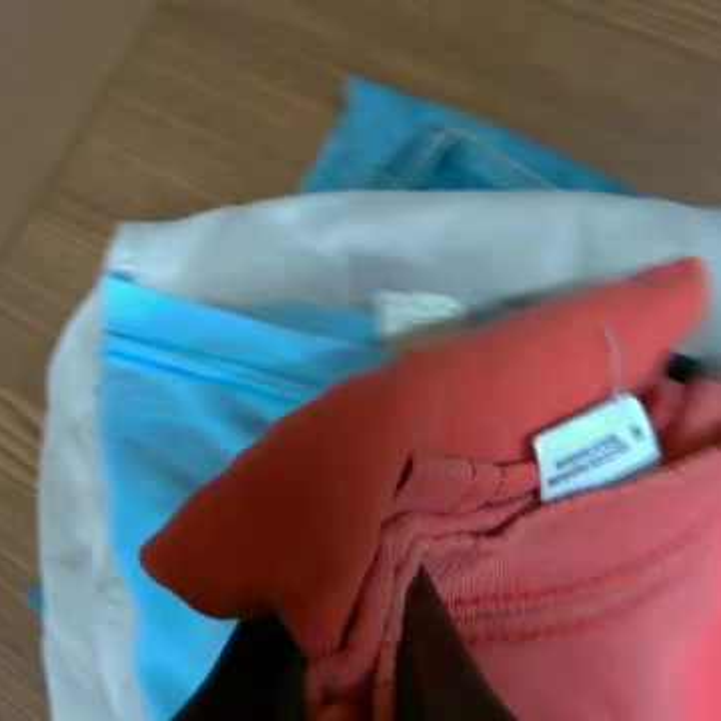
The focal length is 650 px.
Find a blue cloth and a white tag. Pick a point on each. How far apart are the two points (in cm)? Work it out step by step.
Blue cloth: at (213, 369), depth ≈ 23.4 cm
White tag: at (409, 311), depth ≈ 24.2 cm
Difference across the image ≈ 7.4 cm
Depth difference = 24.2 − 23.4 = 0.8 cm
Straight-line distance = √(difference across the image² + depth difference²) = √(7.4² + 0.8²) = 7.4 cm
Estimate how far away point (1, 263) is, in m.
0.358
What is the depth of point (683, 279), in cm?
21.0
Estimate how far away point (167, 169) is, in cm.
35.8
